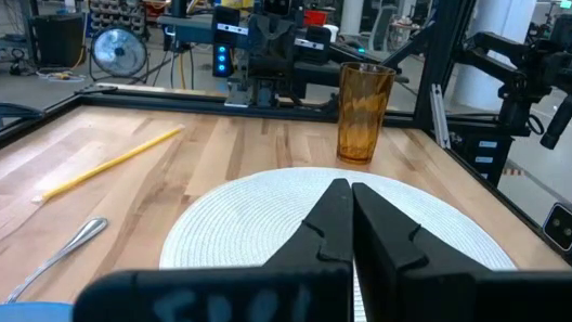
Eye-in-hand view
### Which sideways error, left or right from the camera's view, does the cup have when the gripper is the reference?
right

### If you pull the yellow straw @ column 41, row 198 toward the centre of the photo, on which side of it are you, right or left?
right

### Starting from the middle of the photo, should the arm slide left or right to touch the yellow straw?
left

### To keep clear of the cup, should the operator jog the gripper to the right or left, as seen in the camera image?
left

